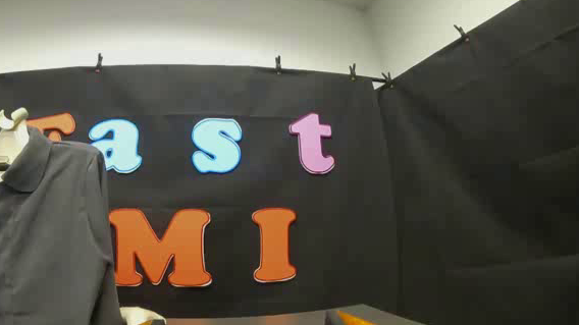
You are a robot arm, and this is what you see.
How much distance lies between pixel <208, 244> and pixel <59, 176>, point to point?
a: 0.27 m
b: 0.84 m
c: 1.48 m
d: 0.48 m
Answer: b
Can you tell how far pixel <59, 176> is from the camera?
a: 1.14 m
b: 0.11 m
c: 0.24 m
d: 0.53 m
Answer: d
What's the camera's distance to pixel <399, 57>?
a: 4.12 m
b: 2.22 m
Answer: b
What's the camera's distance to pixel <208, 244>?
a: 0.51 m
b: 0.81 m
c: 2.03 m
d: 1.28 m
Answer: d
